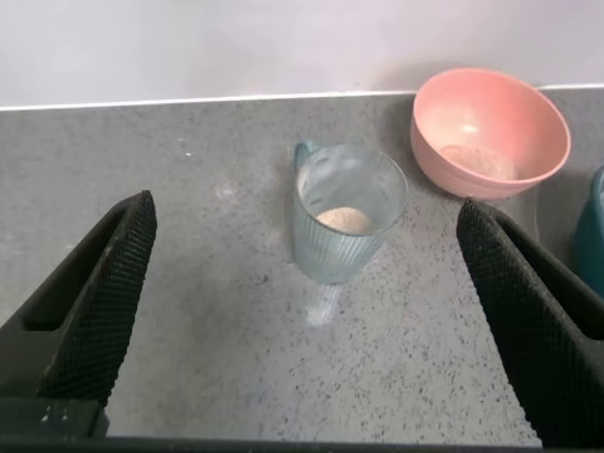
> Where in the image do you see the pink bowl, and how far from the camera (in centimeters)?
(490, 130), 45.5 cm
